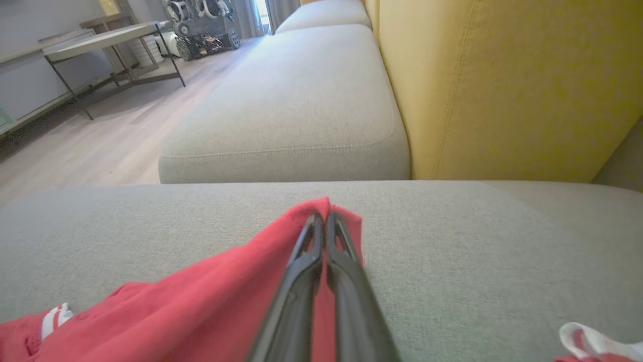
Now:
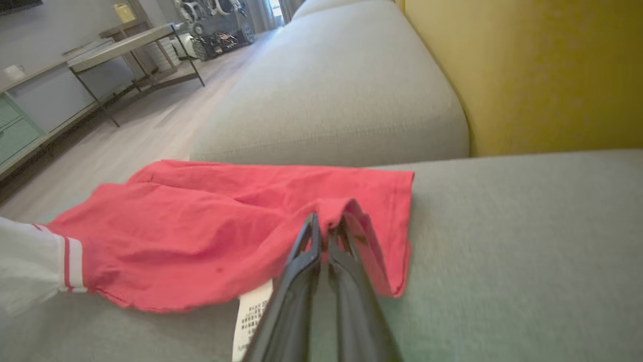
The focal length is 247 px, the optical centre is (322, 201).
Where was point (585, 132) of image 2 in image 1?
[494, 163]
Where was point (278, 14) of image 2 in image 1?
[266, 22]
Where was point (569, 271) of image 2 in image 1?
[429, 270]
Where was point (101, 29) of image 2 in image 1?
[82, 20]
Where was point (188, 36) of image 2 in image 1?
[172, 34]
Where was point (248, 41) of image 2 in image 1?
[233, 46]
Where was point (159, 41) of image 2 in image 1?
[143, 37]
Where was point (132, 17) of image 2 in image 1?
[117, 10]
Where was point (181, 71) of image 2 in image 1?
[162, 69]
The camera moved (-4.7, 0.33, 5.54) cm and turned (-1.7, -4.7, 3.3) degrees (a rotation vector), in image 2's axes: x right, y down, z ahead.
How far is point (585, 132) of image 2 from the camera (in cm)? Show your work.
Match in image 1: (494, 163)
Lens distortion: too large to triangulate
Depth ≈ 31.3 cm
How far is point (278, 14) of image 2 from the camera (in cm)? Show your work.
Match in image 1: (266, 22)
Lens distortion: small
Without the rotation = (266, 22) rotated by (1.7, 4.7, -3.3) degrees = (276, 17)
Disparity in y = 17 − 14 = 3 px, too small to triangulate
Depth ≈ 300.1 cm
